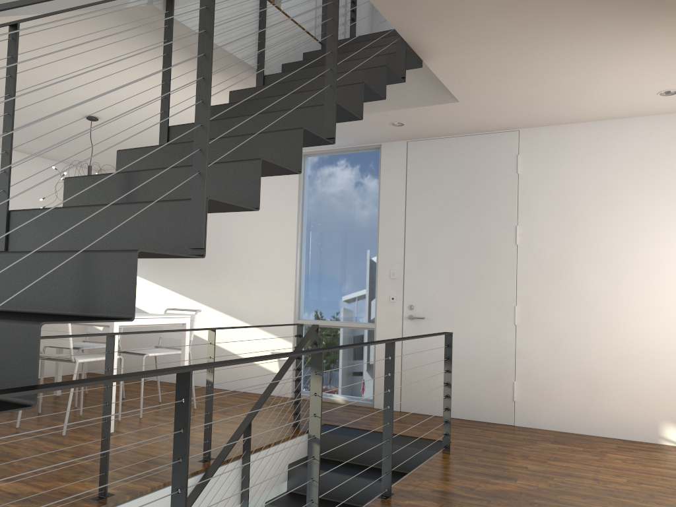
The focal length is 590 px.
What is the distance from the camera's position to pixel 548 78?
339cm

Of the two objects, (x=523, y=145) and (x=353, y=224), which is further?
(x=353, y=224)

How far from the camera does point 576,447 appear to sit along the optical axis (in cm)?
367

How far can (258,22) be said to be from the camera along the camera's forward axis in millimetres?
3393

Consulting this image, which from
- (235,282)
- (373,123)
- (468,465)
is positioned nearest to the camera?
(468,465)

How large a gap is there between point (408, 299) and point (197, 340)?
7.25ft

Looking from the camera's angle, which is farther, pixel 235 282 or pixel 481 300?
pixel 235 282

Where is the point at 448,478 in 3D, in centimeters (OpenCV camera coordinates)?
(56, 106, 296)

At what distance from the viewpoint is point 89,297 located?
4.78 feet

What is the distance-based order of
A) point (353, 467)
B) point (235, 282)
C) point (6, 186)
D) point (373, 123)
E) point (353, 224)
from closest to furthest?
point (6, 186) → point (353, 467) → point (373, 123) → point (353, 224) → point (235, 282)

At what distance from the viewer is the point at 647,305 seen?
12.9ft

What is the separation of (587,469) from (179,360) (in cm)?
390

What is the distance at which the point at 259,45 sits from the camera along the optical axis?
3383mm

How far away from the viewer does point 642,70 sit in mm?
3225

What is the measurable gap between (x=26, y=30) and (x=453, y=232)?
10.1 feet

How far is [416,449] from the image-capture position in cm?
359

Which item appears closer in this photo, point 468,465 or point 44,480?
point 44,480

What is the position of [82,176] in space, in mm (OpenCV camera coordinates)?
(-966, -349, 2216)

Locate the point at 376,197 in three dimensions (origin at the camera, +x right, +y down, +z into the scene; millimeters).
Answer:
(328, -609, 4964)

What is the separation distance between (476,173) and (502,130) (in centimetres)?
37

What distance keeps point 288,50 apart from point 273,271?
217 cm

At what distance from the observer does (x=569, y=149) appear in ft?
13.8

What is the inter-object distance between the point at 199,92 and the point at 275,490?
4237mm
